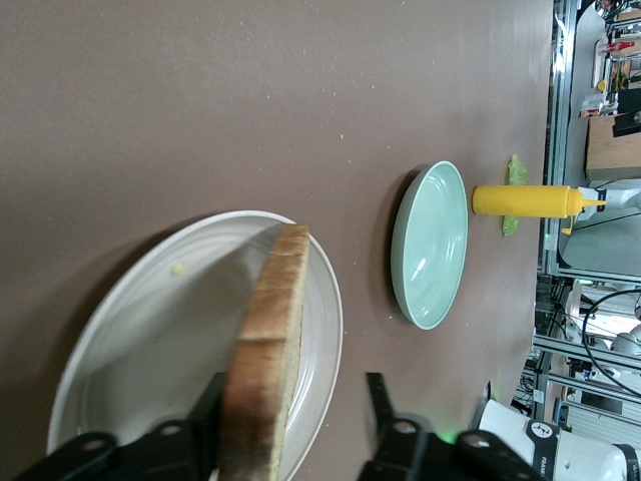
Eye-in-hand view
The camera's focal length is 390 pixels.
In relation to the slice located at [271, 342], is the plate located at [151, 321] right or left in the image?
left

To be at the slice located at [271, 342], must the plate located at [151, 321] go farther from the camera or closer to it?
closer

